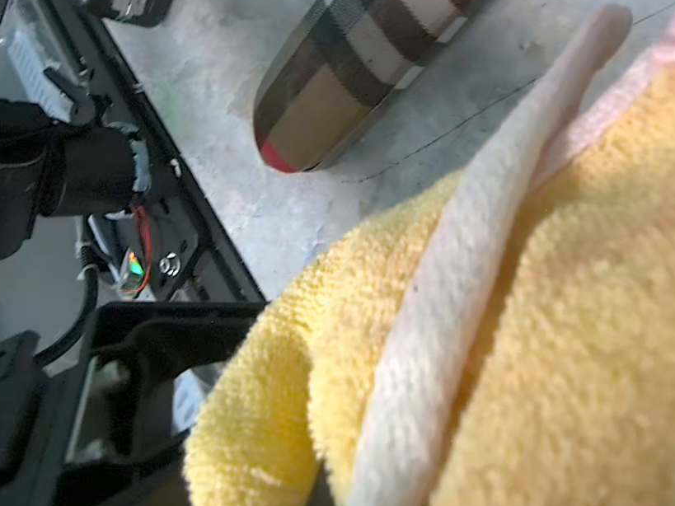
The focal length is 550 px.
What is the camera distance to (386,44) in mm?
259

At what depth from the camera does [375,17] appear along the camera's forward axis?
10.09 inches

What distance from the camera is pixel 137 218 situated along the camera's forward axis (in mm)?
448

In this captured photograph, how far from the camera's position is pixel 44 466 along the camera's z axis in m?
0.14

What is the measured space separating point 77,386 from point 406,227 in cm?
9.5

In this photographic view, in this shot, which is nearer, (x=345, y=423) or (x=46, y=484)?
(x=345, y=423)

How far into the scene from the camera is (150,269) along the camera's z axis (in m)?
0.45

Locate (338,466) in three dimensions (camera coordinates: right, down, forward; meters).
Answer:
(0.001, 0.027, 0.082)

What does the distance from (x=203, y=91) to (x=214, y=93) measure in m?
0.01

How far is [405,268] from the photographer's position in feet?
0.29

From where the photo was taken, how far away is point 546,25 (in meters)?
0.24

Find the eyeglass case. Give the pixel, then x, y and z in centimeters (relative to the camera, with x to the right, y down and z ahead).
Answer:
[371,36], at (1.8, -10.0, 26.1)

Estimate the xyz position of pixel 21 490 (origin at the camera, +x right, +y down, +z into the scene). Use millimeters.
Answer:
(-68, 47, 137)

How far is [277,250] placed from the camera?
36.9 centimetres

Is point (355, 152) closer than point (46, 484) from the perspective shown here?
No

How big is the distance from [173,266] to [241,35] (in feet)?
0.54

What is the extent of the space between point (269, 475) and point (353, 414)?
1.9 centimetres

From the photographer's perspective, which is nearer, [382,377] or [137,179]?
[382,377]
